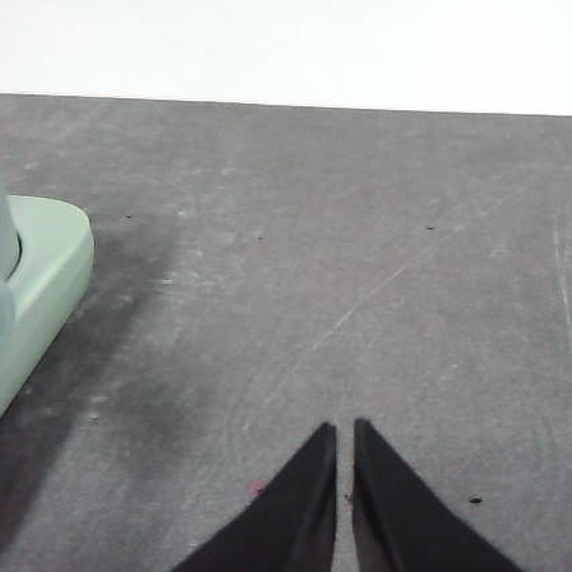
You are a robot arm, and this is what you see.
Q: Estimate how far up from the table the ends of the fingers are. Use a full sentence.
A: The tool tip's height over the table is 11.2cm.
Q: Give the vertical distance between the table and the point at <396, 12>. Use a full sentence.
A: The point at <396, 12> is 9.8cm above the table.
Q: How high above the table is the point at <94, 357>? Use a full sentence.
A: Relative to the table, the height of the point at <94, 357> is 0.0cm.
